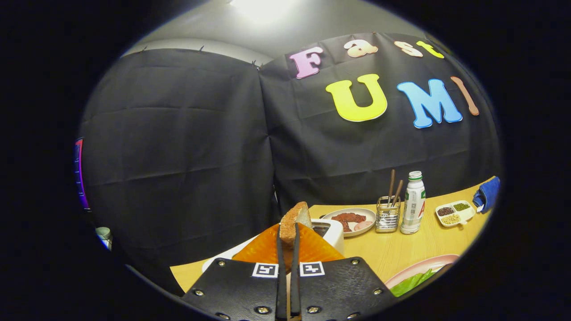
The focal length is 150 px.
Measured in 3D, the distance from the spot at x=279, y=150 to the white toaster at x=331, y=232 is 76 centimeters.
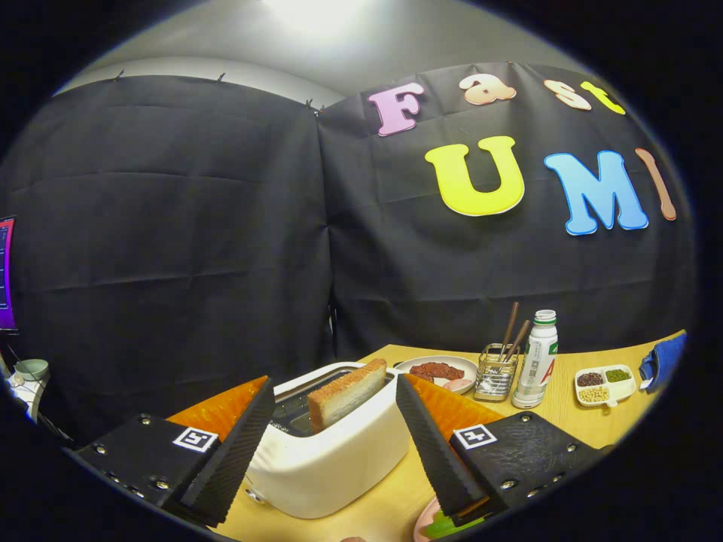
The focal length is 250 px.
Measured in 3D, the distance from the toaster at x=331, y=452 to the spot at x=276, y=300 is 71 centimeters.
